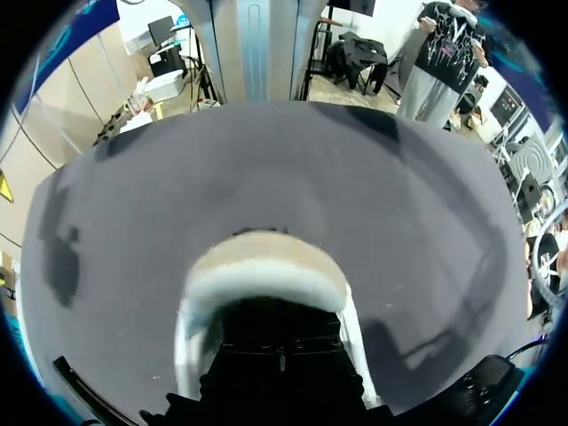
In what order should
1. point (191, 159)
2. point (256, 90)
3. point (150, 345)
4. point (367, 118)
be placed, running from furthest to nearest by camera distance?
point (256, 90), point (367, 118), point (191, 159), point (150, 345)

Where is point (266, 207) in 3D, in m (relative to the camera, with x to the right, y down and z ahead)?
(-0.015, -0.010, 0.182)

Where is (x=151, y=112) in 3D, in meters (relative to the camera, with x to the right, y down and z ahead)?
(-1.412, -1.130, 1.410)

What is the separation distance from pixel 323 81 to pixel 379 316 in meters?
2.230

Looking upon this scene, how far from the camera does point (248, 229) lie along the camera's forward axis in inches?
6.77

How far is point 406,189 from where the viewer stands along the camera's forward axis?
200 mm

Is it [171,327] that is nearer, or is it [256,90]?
[171,327]

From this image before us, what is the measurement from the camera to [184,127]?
22.7cm

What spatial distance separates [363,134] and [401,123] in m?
0.114

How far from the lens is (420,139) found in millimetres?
247

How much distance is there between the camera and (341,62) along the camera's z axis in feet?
4.460

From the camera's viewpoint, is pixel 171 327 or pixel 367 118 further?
pixel 367 118

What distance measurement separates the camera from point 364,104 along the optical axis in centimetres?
152.7

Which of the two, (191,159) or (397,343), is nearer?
(397,343)

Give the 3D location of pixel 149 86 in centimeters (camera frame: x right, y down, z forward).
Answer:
(-146.2, -143.8, 127.8)

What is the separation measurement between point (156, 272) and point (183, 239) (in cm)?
4.6

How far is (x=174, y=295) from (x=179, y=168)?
5.73 inches

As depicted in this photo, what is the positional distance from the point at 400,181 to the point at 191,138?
283 millimetres

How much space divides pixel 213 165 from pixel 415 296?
0.880 feet

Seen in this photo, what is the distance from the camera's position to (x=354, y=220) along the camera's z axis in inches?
7.09

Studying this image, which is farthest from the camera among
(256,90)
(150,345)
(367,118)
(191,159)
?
(256,90)

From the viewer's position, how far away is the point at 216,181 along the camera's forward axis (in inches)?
7.54

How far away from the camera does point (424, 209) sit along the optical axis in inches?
7.50
